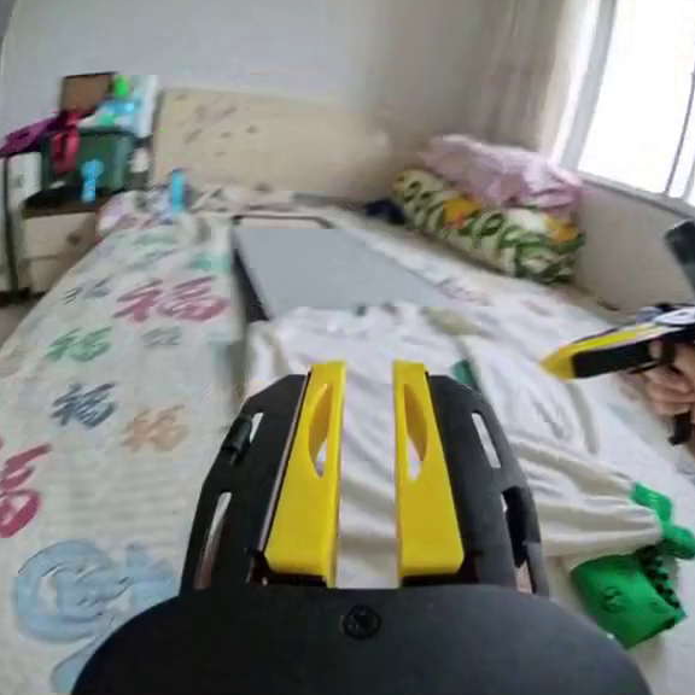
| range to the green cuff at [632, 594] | 21.6 centimeters |
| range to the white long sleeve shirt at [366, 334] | 69.7 centimeters |
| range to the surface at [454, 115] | 252.7 centimeters |
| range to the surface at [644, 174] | 155.2 centimeters |
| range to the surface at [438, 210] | 198.9 centimeters |
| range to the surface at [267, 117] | 212.6 centimeters |
